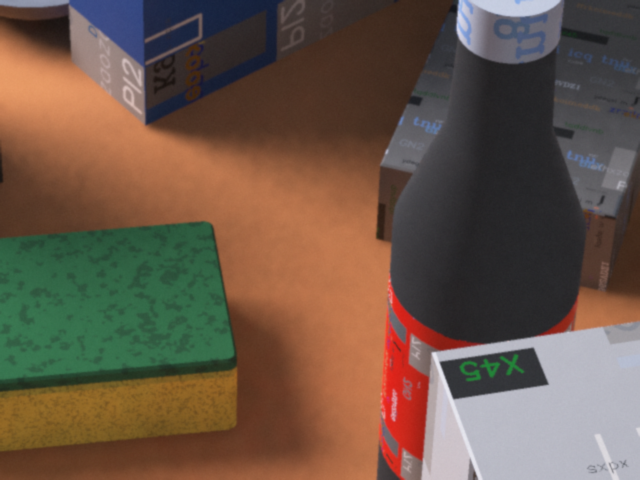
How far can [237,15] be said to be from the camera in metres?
1.056

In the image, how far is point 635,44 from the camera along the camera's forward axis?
3.420ft

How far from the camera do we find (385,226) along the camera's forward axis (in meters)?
1.007

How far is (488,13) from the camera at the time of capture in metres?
0.746

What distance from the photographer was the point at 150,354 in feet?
2.998

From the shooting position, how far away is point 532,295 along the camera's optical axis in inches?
31.55

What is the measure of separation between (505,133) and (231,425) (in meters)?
0.208

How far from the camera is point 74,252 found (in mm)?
950

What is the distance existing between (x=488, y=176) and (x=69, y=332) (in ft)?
0.661

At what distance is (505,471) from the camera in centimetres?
70.6

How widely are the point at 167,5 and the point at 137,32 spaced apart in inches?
0.63

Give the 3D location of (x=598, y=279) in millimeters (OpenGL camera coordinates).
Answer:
(104, -15, -992)

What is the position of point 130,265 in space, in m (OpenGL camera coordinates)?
(-0.068, -0.009, -0.946)

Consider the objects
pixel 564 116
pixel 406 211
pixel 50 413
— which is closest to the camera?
pixel 406 211

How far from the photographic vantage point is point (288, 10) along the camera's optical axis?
1.076m

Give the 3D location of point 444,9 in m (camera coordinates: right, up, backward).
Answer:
(0.053, 0.098, -1.119)

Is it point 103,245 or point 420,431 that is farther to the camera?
point 103,245

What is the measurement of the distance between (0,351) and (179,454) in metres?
0.073

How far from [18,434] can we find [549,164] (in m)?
0.237

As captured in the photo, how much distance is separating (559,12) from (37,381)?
25.1cm

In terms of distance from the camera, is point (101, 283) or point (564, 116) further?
point (564, 116)

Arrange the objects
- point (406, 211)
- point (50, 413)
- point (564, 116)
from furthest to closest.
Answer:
point (564, 116)
point (50, 413)
point (406, 211)
